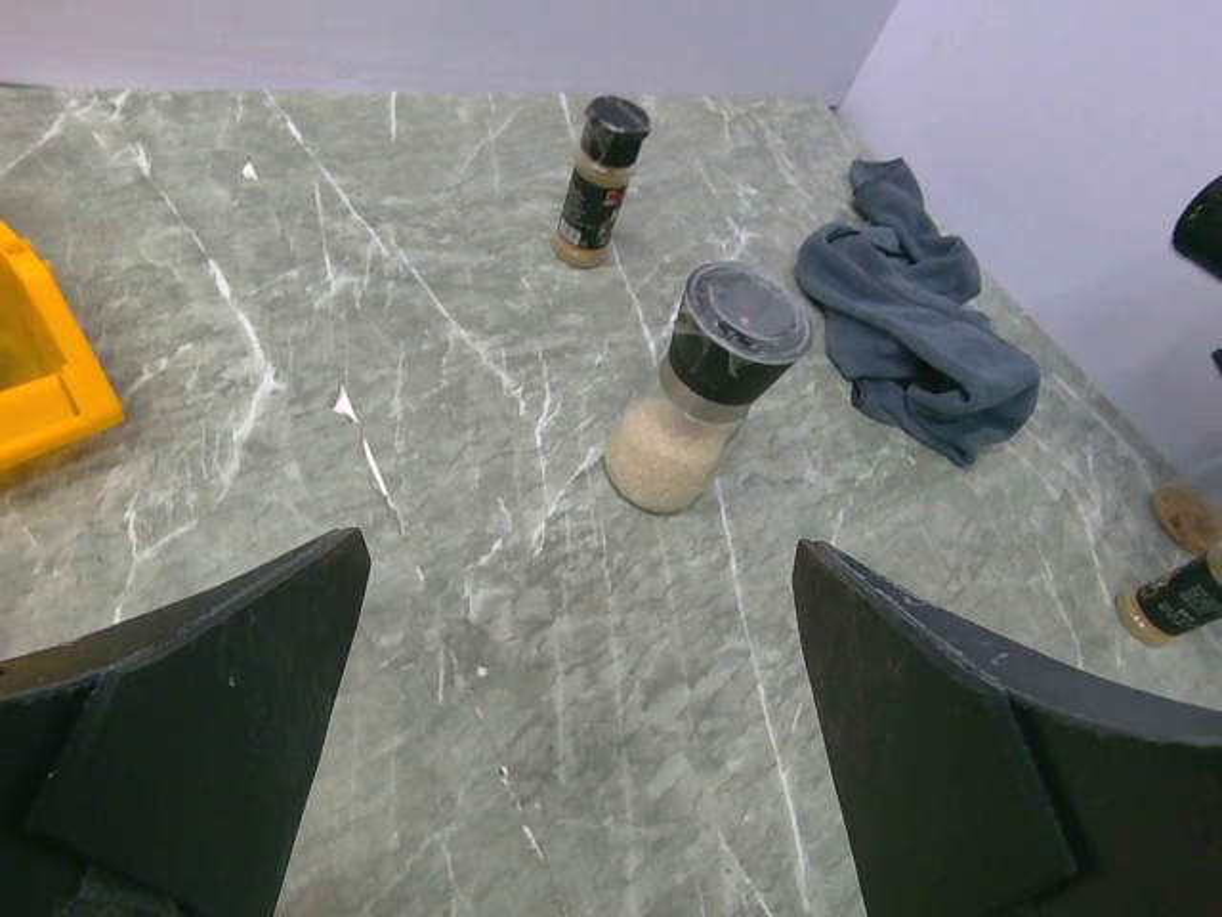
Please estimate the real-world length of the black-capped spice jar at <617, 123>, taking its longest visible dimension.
10.9 centimeters
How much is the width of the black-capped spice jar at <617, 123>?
3.4 centimeters
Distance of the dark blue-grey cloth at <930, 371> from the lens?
51.3 centimeters
